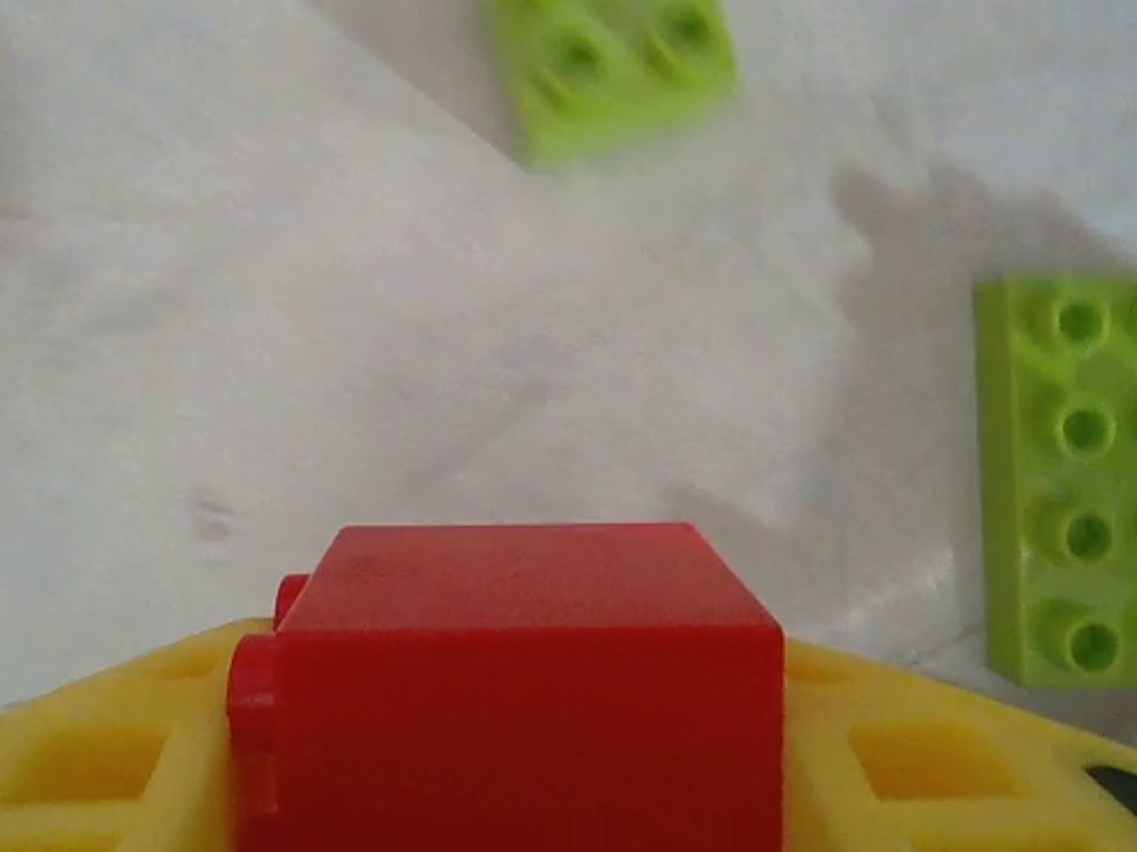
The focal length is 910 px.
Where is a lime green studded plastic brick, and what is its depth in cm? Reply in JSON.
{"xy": [1094, 410], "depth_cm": 13.4}
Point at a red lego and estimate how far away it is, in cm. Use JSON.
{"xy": [487, 707], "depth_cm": 5.9}
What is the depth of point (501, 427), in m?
0.144
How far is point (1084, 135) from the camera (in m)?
0.151
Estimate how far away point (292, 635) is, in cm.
5.9
